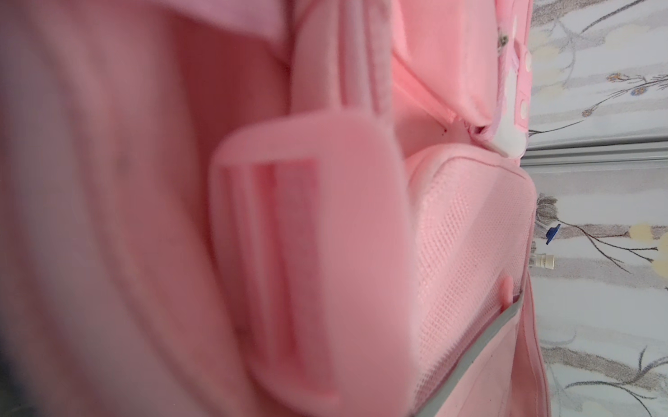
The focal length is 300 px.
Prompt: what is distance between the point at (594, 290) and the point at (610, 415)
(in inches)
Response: about 8.8 in

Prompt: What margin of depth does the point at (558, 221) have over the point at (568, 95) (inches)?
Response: about 5.2 in

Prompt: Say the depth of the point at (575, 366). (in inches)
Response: about 22.3 in

